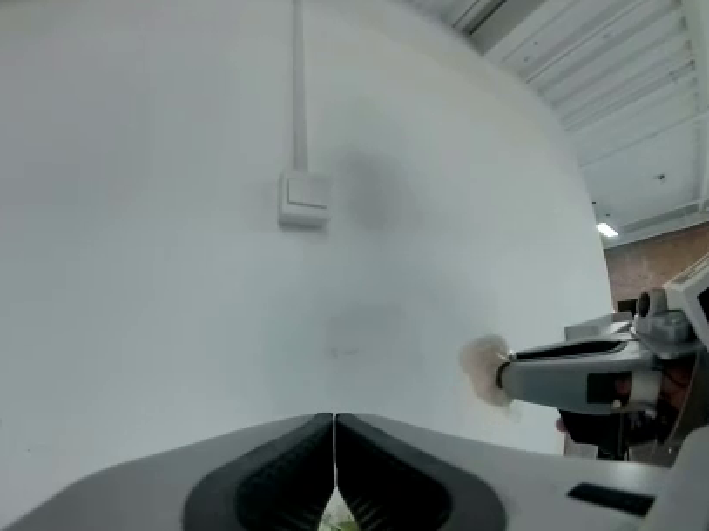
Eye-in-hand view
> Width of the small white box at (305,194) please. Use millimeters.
84 mm
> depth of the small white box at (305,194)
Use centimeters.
41.7 cm
